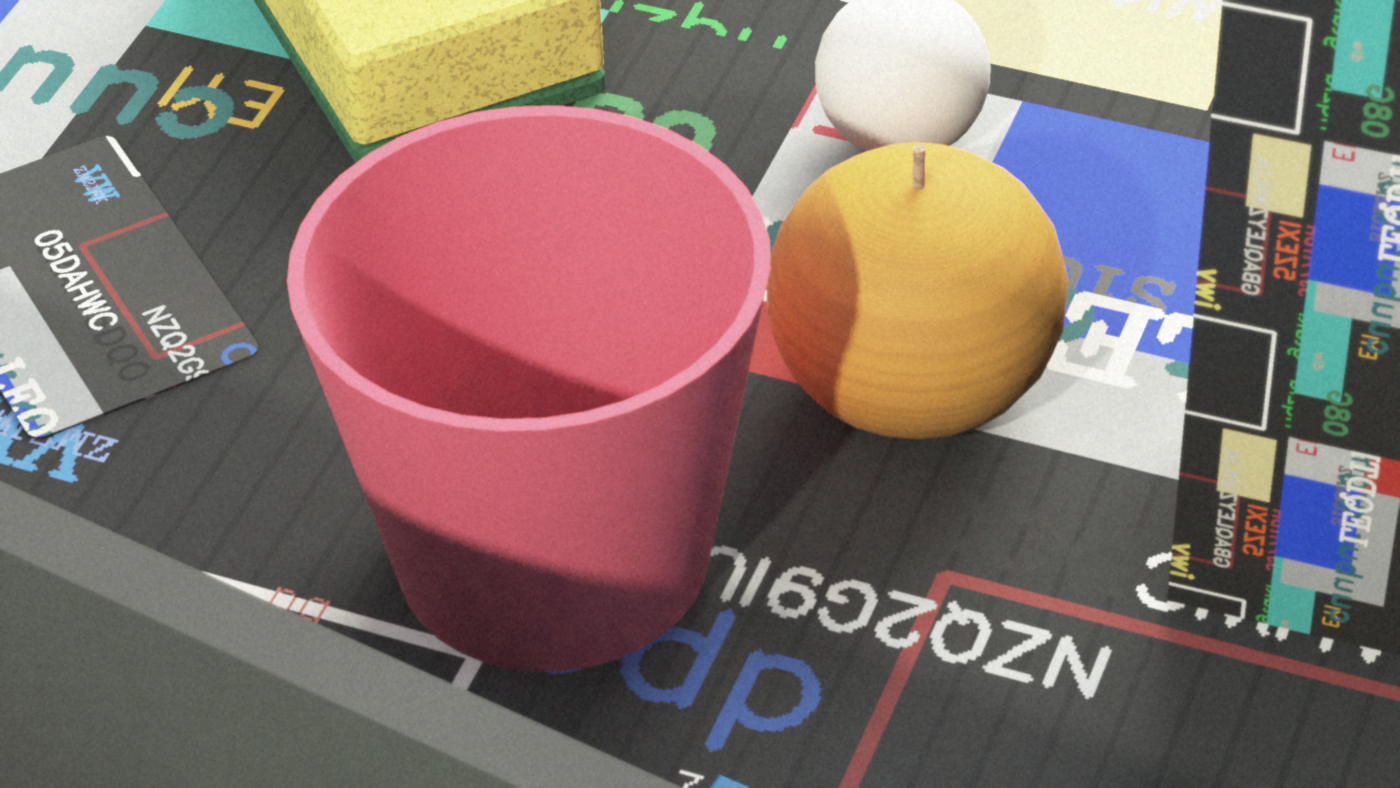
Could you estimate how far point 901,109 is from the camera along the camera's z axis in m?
0.803

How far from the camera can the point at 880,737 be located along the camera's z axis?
70.5 centimetres

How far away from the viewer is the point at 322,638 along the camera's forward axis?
1.858ft

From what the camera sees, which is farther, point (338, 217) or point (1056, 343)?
point (1056, 343)

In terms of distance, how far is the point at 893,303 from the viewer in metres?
0.724

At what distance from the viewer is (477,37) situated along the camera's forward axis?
32.28 inches

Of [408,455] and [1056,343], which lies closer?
[408,455]

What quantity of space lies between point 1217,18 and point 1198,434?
0.648ft

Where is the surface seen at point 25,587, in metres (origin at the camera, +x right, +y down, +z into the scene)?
(-0.110, 0.031, 0.586)

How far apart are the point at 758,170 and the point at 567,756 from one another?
30.1 centimetres

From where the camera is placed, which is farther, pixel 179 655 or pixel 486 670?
pixel 486 670

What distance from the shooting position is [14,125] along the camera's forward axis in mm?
847

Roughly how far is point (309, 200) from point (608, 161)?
0.127 meters

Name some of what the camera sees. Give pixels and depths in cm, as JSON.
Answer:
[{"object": "cup", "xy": [530, 324], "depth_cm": 74.4}, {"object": "card", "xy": [100, 293], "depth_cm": 80.3}]

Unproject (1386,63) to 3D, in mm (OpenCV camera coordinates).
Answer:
(118, -57, 618)

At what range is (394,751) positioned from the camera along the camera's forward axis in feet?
1.826

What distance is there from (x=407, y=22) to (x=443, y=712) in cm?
29.6

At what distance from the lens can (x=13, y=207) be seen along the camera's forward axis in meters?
0.824
